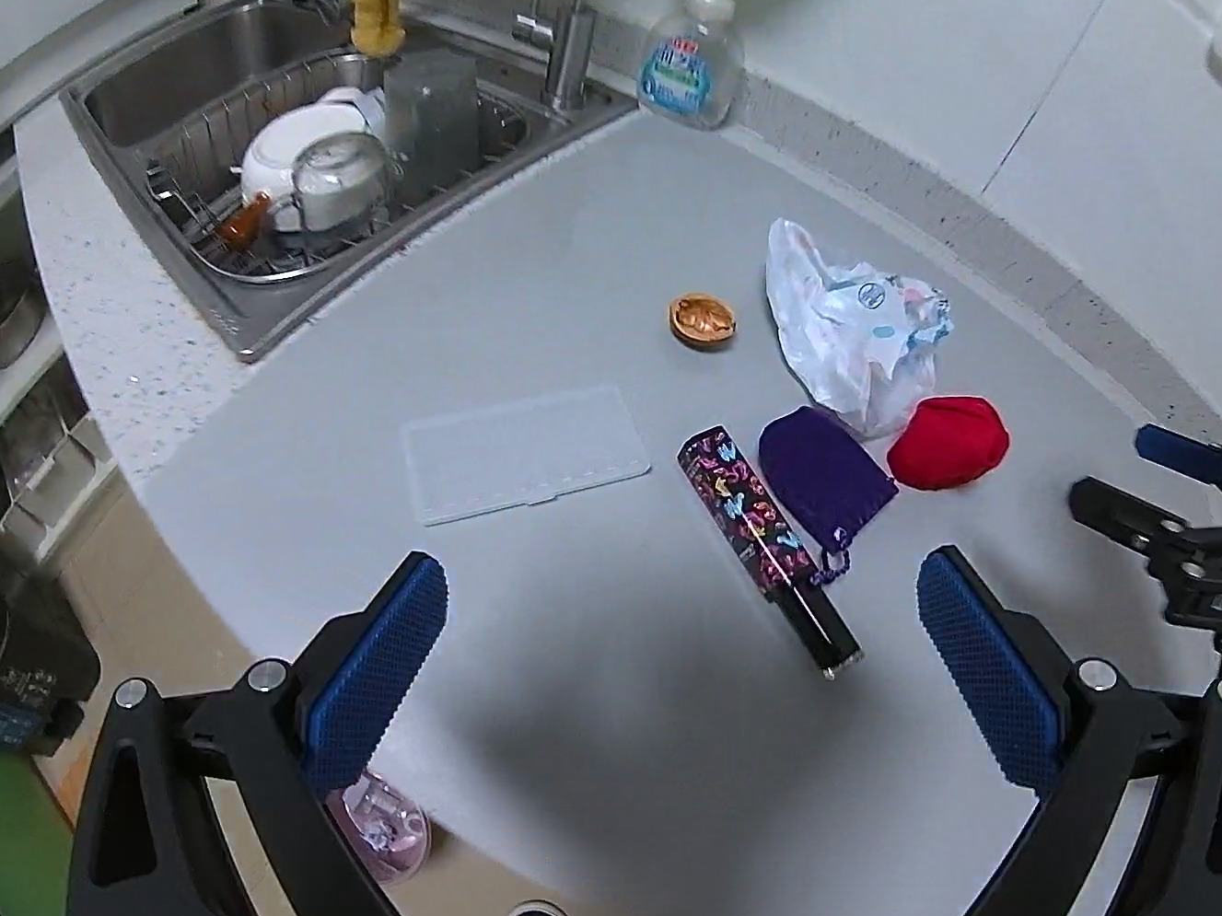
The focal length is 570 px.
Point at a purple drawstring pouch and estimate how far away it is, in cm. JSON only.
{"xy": [818, 471], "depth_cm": 27.5}
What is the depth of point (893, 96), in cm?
41.2
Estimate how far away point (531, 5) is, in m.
0.494
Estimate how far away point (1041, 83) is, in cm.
33.5
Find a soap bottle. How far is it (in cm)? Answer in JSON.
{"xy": [695, 52], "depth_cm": 41.4}
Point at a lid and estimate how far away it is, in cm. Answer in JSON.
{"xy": [711, 2], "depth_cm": 38.5}
